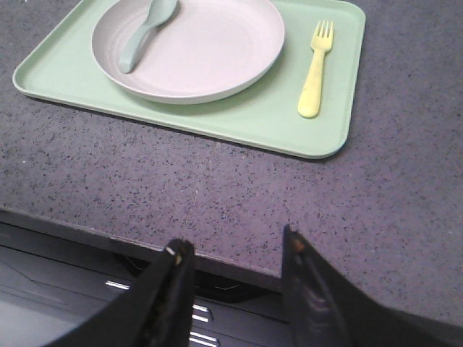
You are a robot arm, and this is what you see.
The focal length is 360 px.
Prompt: In which horizontal direction in the image must the tray @ (x=259, y=117) be moved to line up with the gripper?
Response: left

Prompt: Without touching the camera, which way should the fork @ (x=322, y=39) be moved sideways so that it's centred horizontally in the frame?
Response: left

Prompt: The fork @ (x=322, y=39) is the goal: which vertical direction on screen gets the tray @ (x=259, y=117) there?
Response: up

